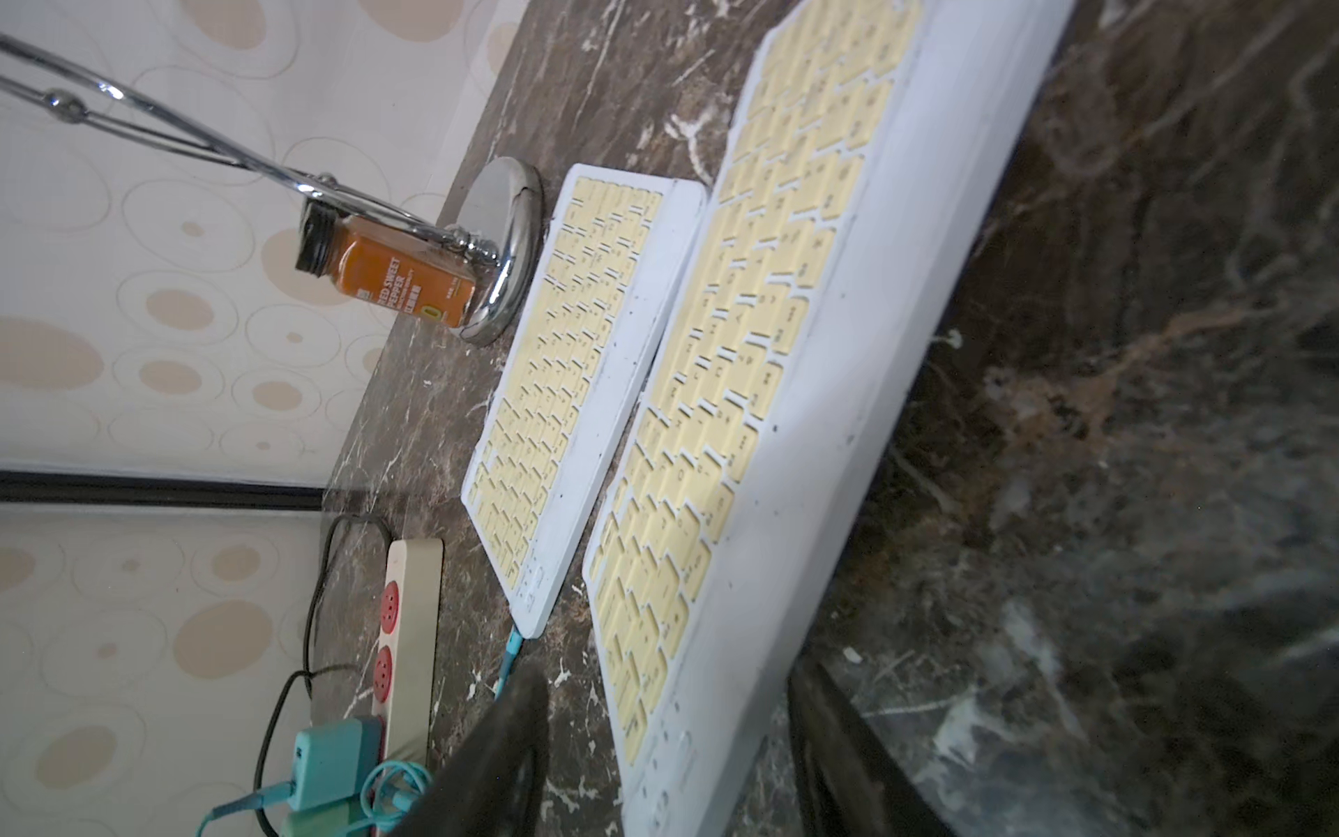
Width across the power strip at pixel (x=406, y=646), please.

around 4.4 cm

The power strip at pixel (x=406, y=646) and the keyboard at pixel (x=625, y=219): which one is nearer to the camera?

the keyboard

